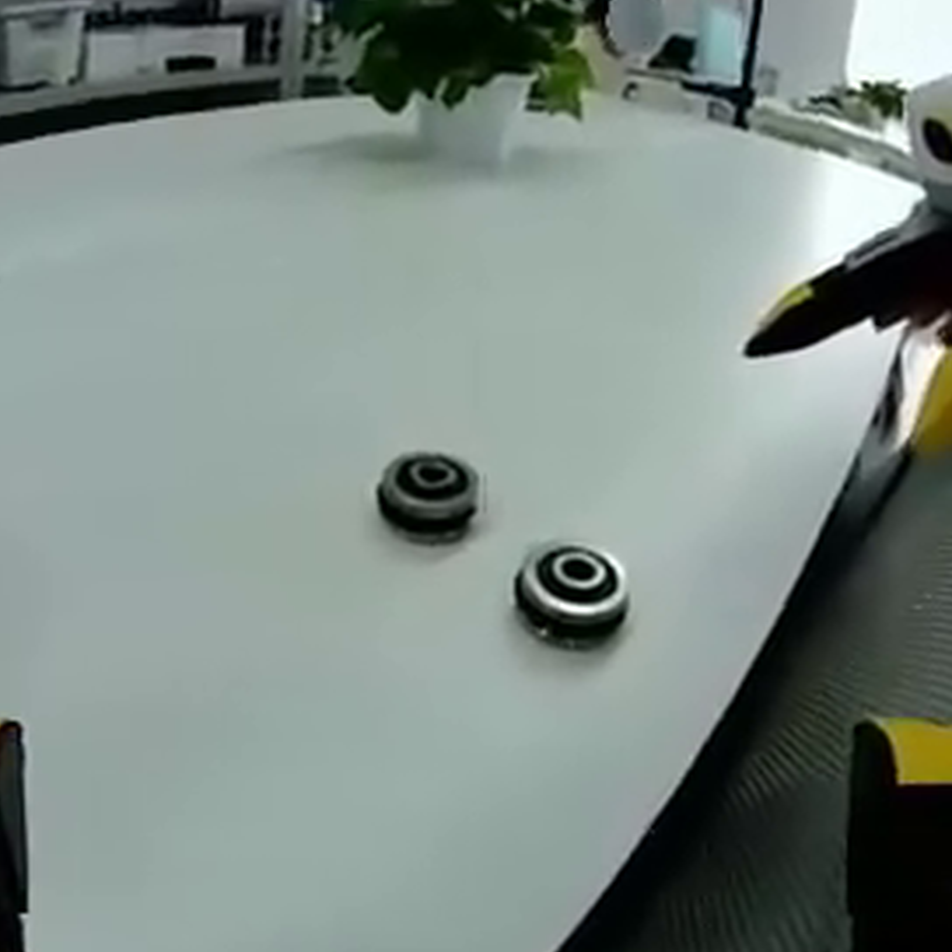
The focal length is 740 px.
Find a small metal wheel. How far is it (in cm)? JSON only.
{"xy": [432, 495], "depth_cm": 30.6}
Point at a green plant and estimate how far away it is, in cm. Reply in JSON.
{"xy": [439, 29], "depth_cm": 85.3}
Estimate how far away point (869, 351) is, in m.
0.548
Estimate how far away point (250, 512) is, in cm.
31.0
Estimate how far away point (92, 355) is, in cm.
41.5
